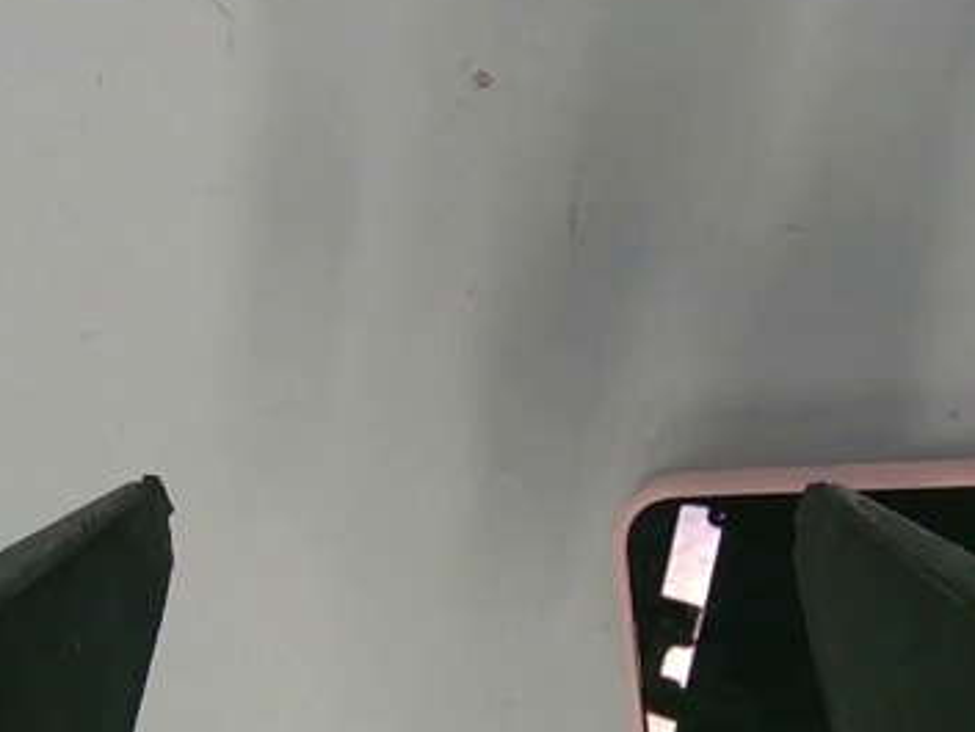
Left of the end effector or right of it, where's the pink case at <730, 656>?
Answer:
Right!
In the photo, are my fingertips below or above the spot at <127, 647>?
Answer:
The fingertips appear above the spot at <127, 647> in the photo.
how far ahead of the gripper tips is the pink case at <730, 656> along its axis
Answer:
0.8 inches from the fingertips.
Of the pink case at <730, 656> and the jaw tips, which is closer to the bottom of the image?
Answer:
The pink case at <730, 656> is nearer the bottom of the image than the jaw tips.
